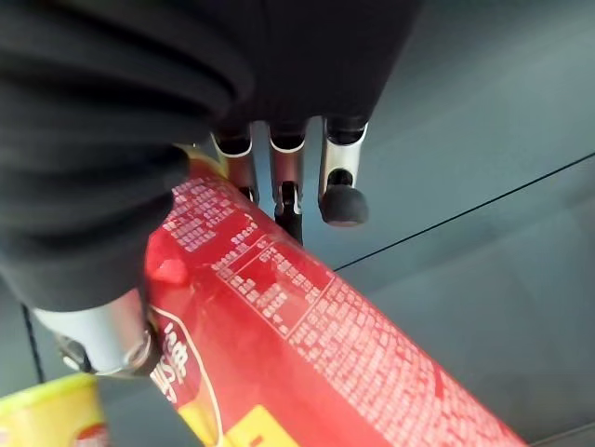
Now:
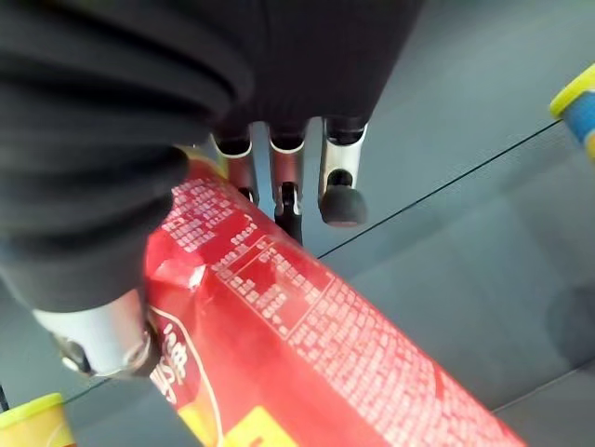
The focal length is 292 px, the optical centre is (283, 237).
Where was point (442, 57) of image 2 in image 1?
[498, 49]
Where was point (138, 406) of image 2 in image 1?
hidden
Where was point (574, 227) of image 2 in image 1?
out of view
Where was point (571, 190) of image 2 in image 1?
out of view
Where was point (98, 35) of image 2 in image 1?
on the gripper
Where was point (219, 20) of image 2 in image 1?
on the gripper
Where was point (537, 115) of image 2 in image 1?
out of view
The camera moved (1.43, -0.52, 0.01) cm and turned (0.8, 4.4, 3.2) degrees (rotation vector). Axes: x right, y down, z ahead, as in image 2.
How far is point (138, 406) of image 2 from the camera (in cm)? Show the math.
Match in image 1: hidden, so can't triangulate
Estimated depth: about 35.5 cm
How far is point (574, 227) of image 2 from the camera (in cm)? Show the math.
Match in image 1: out of view, so can't triangulate
Estimated depth: about 27.1 cm
